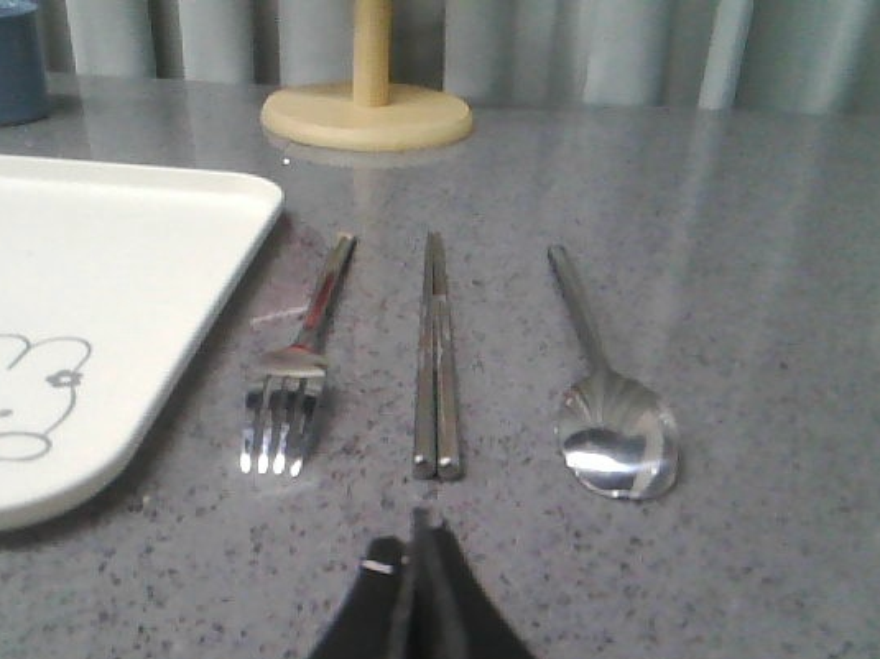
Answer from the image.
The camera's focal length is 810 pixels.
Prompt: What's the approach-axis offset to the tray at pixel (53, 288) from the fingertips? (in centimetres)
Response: 22.2 cm more.

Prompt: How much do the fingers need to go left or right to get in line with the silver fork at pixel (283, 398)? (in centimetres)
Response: It's 4.1 cm to the left.

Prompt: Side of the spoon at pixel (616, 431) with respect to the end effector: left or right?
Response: It's right for the spoon at pixel (616, 431).

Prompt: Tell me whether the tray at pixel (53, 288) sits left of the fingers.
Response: yes

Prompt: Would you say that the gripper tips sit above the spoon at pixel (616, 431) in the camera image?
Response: No.

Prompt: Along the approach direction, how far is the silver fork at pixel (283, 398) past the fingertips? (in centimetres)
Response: Around 13.5 cm forward.

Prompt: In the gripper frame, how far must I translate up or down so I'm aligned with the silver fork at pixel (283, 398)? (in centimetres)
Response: Move 2.4 cm down.

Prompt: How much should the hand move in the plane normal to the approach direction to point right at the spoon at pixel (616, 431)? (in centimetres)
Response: The gripper should go 6.3 cm to the right and 3.5 cm down.

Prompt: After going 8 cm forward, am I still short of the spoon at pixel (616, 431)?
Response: yes

